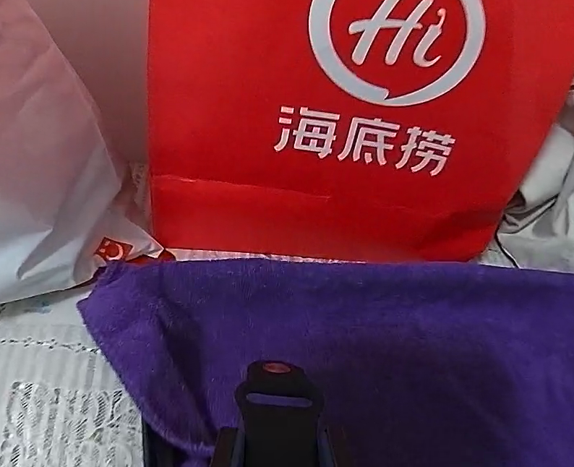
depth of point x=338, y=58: 7.8 inches
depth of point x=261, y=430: 4.3 inches
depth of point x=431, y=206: 10.2 inches
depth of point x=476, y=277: 10.0 inches
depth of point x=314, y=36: 7.5 inches
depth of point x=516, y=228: 12.9 inches
